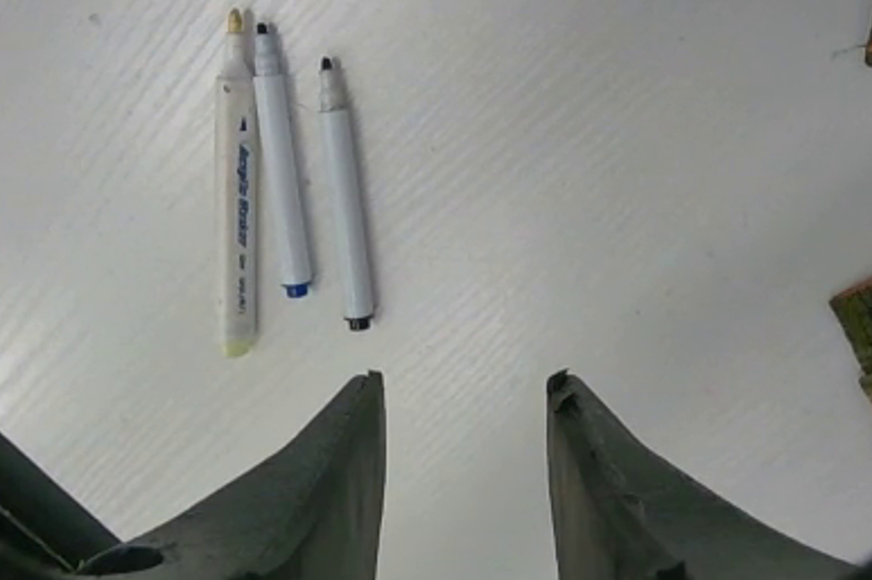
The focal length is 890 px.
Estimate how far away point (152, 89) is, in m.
0.282
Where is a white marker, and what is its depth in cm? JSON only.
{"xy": [337, 138], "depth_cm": 27.1}
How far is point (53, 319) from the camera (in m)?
0.314
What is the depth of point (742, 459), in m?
0.287
